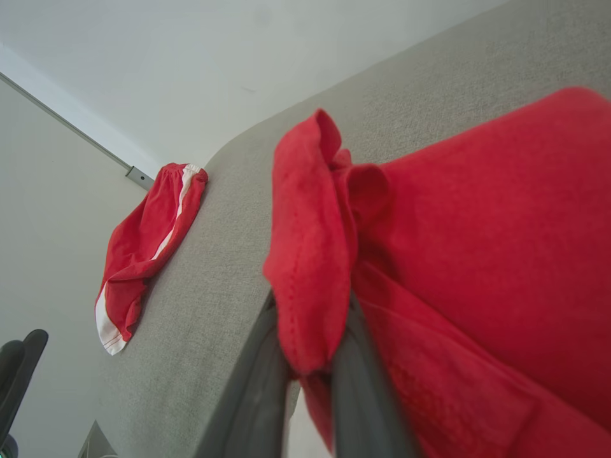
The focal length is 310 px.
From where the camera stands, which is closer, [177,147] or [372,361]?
[372,361]

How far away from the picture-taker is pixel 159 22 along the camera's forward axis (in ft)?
1.953

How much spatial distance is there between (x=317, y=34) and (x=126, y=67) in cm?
49.9

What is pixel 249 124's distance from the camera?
0.745m

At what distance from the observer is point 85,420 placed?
894mm

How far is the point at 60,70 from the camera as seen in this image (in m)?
0.827

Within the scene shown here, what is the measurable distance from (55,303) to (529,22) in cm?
113.7

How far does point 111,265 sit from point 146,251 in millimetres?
44

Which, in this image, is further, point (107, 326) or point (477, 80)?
point (107, 326)

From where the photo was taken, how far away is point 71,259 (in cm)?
90.8

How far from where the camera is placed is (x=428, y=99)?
22.4 cm

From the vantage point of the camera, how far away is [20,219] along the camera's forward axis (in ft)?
2.749

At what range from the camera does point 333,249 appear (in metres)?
0.081

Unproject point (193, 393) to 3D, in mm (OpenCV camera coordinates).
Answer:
(-84, 123, 236)

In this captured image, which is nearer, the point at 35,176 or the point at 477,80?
the point at 477,80

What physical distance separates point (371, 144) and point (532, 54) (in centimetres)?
11.5

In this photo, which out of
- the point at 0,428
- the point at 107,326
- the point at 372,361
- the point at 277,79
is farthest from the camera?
the point at 277,79

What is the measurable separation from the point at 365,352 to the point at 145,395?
11.71 inches

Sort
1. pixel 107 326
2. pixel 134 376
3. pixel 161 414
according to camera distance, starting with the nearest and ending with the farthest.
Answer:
pixel 161 414
pixel 134 376
pixel 107 326

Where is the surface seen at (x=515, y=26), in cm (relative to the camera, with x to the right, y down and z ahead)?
(15.3, -14.8, 21.4)

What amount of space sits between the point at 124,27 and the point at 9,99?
0.480m

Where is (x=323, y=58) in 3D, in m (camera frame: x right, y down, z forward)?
(0.030, -0.292, 0.528)

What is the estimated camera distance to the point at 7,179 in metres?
0.825
